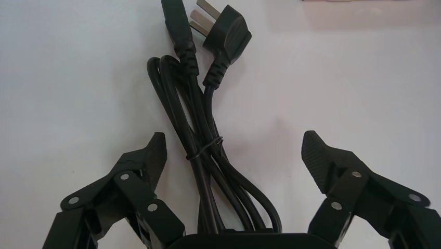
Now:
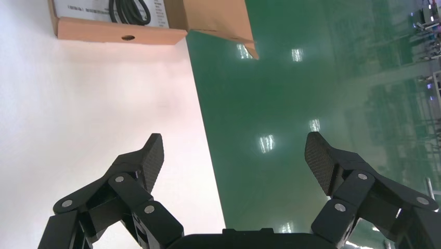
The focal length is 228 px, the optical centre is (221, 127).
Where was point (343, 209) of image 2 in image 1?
on the gripper
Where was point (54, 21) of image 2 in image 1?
out of view
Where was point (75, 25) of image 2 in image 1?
out of view
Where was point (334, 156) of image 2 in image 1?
on the gripper
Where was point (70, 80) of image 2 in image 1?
[322, 57]
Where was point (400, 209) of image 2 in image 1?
on the gripper
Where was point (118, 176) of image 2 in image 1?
on the gripper
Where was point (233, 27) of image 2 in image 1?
out of view
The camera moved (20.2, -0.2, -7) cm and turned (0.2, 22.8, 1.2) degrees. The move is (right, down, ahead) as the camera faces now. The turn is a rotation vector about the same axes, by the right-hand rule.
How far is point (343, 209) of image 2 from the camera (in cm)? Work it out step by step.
Match in image 1: it moves with the camera, so can't triangulate
Depth by eye ≈ 8.0 cm
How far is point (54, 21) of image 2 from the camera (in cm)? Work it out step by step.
Match in image 1: out of view, so can't triangulate
Depth by eye ≈ 27.2 cm
